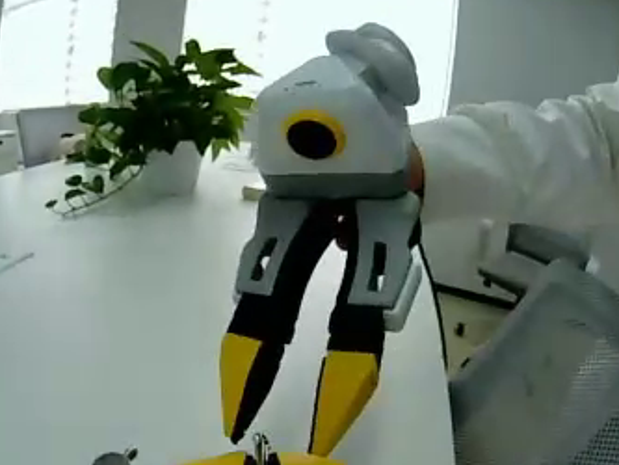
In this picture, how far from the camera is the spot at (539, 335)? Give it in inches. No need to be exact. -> 11
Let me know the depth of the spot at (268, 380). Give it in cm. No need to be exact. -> 18
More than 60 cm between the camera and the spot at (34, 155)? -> Yes
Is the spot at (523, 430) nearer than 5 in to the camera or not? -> No
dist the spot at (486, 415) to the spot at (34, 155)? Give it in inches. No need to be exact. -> 67
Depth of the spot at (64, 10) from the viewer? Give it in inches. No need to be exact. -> 100
